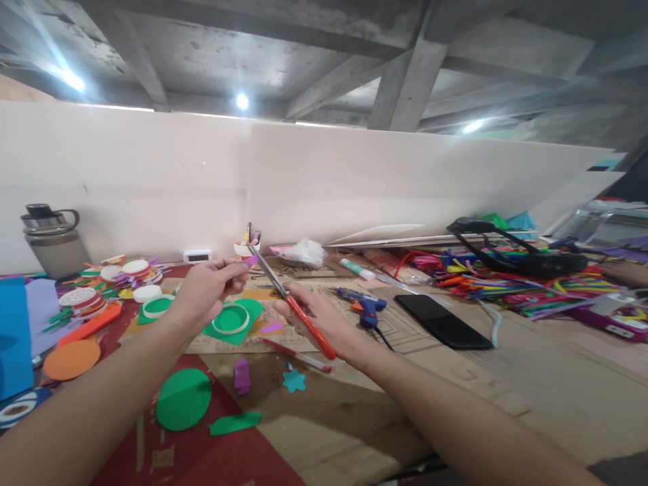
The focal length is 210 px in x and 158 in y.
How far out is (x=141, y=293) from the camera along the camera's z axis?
1.189ft

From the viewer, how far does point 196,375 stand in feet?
0.871

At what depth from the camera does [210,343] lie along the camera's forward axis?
0.319m

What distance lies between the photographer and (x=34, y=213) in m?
0.277

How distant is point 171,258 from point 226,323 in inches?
14.22

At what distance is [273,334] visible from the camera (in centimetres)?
37.0

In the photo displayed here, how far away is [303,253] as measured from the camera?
584 millimetres

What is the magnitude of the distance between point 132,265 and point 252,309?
31.4cm

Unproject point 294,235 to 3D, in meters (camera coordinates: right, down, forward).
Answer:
(-0.095, -0.031, 0.685)

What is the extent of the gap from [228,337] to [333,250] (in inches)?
21.59

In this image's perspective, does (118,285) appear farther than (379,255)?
No

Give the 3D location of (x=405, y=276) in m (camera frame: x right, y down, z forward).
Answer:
(0.212, 0.121, 0.680)

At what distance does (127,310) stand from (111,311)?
0.026 metres

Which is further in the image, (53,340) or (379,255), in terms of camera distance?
(379,255)

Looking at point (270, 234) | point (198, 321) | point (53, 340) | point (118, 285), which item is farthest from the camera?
point (270, 234)

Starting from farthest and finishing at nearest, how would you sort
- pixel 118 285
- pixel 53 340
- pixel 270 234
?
pixel 270 234 → pixel 118 285 → pixel 53 340

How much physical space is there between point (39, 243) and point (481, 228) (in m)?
1.141

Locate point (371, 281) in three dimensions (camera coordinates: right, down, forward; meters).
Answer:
(0.119, 0.141, 0.646)

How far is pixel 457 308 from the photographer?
0.579 metres

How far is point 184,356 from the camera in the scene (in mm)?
290

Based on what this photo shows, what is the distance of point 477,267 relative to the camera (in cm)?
70.4

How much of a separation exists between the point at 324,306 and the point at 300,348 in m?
0.145
